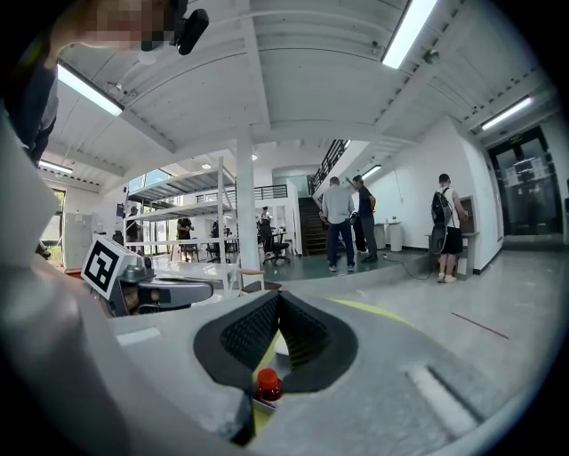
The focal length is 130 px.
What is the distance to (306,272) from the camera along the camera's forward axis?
2.339 meters

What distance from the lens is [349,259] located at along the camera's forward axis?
6.893ft

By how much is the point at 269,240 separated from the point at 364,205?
7.212ft

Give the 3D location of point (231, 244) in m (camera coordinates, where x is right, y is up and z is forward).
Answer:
(-2.328, -0.894, 5.938)

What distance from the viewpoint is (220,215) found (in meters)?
1.427

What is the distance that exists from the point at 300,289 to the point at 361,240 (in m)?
2.258

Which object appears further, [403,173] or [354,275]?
[403,173]

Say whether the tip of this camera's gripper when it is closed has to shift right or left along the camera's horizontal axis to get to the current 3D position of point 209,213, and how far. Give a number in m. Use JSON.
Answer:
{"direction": "left", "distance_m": 1.176}

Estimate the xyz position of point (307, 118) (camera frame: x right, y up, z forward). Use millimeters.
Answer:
(422, 1797, 1919)

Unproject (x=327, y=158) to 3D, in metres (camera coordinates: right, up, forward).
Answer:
(1.844, 2.685, 5.008)

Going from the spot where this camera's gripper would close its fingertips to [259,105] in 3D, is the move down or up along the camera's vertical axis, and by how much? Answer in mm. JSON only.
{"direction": "up", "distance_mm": 1666}

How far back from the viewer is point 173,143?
1969mm

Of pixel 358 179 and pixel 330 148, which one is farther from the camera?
pixel 330 148

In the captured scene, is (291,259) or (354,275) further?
(291,259)

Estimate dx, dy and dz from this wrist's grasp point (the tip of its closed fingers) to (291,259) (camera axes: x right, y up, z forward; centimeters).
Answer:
(24.0, -85.5, 335.5)

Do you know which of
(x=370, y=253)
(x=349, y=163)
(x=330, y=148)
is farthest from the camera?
(x=330, y=148)

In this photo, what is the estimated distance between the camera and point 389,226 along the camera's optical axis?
291.2 cm

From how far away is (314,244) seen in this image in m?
4.164

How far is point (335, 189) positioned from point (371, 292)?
5.807 ft

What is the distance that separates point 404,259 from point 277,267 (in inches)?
102.69

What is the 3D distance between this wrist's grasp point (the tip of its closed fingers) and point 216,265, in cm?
210.5

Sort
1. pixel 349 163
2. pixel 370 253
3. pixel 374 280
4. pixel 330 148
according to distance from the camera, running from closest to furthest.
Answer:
1. pixel 374 280
2. pixel 370 253
3. pixel 349 163
4. pixel 330 148

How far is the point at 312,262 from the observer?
2978mm

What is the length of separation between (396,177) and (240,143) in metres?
3.834

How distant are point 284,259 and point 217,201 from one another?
2.469 m

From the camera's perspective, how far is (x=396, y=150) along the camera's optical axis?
2648mm

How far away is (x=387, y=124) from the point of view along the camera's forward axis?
1.621 metres
